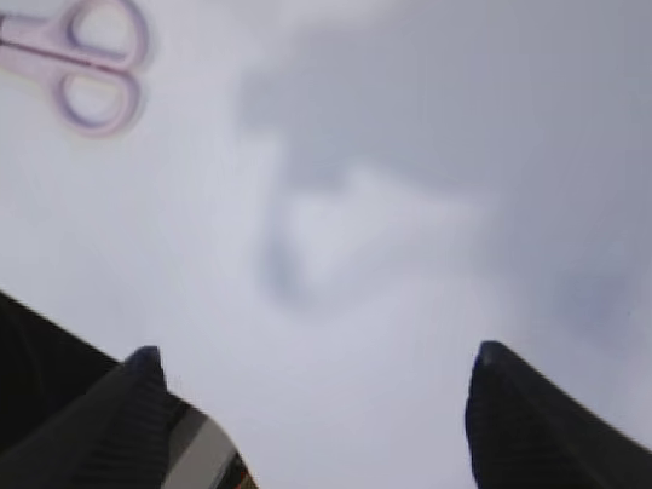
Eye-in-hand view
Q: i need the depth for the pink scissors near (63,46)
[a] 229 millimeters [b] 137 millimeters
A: [a] 229 millimeters
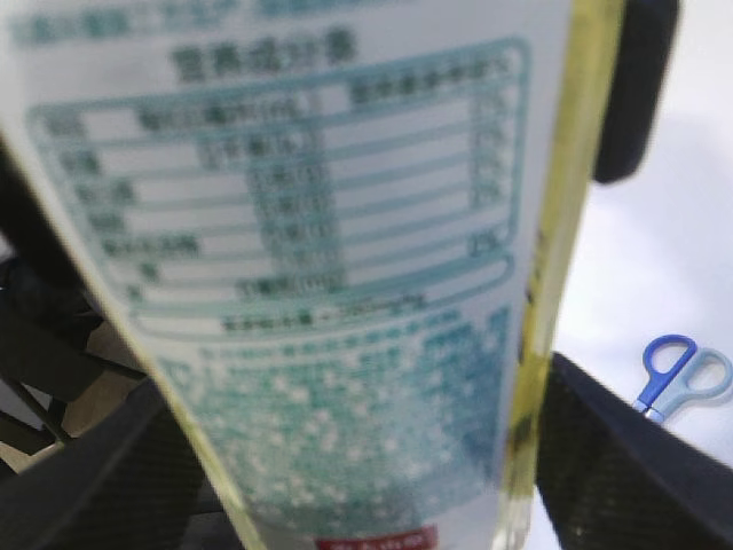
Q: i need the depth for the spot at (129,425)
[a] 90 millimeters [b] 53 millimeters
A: [a] 90 millimeters
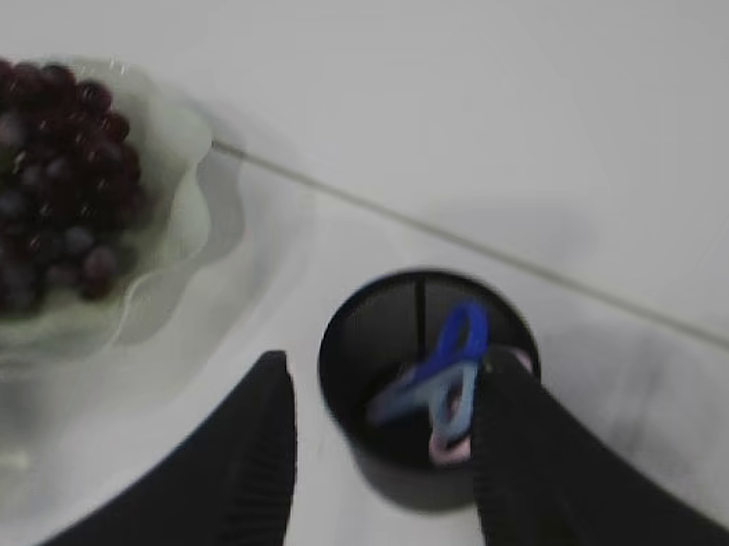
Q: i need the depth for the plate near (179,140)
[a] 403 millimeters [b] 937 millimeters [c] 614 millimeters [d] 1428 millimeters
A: [a] 403 millimeters
